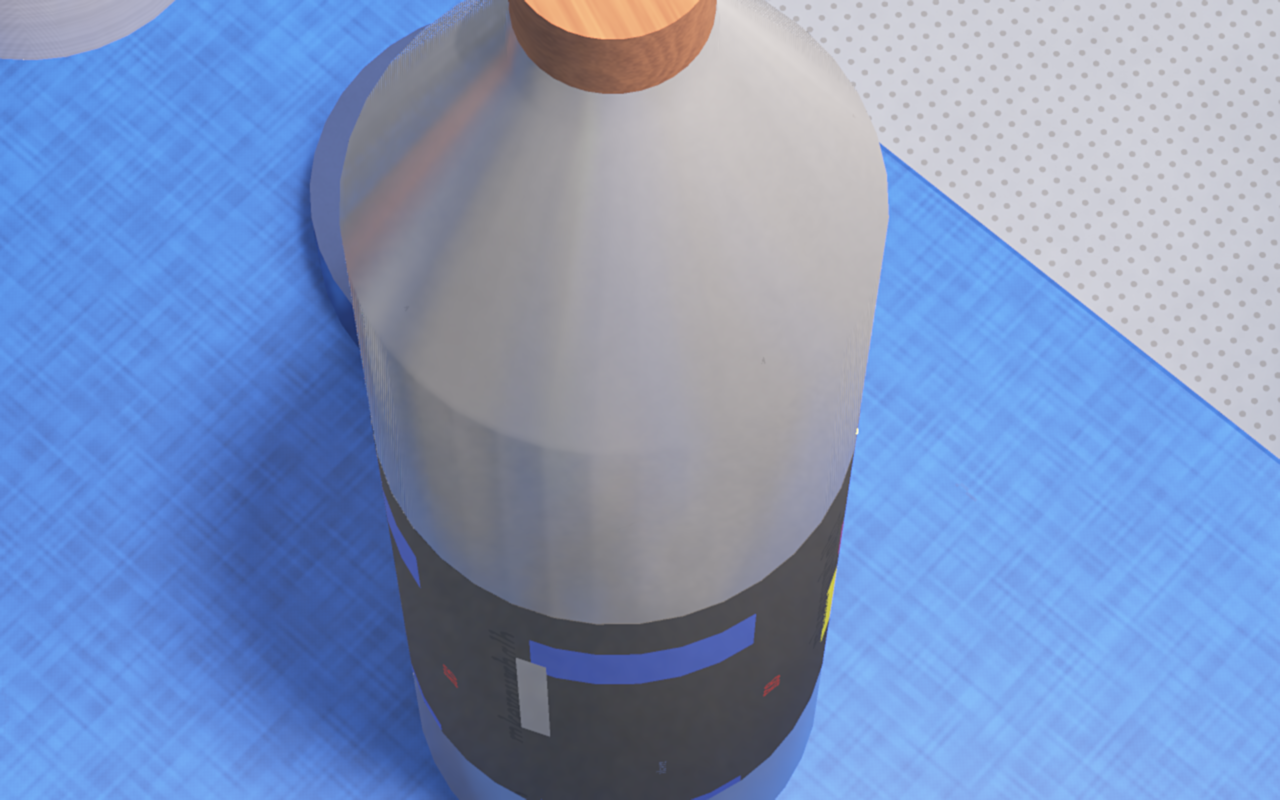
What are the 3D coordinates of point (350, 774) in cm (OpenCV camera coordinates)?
(-6.3, 8.1, 78.1)

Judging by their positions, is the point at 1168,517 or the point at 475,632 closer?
the point at 475,632

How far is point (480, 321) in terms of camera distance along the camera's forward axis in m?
0.550

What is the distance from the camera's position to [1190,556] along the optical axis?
80.2cm

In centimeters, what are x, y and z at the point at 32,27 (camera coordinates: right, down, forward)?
(-14.1, -8.6, 83.7)

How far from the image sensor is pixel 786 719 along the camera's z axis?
28.73 inches

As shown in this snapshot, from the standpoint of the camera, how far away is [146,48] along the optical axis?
852mm

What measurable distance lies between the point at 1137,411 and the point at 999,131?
37.38 inches

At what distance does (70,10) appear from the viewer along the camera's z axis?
83.4 cm

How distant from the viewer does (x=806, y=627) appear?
0.687 m

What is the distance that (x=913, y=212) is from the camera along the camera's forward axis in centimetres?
83.6

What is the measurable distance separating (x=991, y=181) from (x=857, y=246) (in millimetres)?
1188

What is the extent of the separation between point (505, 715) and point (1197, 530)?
0.190 m

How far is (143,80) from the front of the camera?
0.849 m

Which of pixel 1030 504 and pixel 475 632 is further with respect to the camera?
pixel 1030 504

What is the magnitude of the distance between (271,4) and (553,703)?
248 mm

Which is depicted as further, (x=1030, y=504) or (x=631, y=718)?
(x=1030, y=504)

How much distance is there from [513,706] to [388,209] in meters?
0.154

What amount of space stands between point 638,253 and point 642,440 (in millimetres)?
36

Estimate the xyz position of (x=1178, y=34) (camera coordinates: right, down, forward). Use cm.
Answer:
(26.5, -18.0, 177.6)

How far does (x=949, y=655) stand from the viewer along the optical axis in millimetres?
792
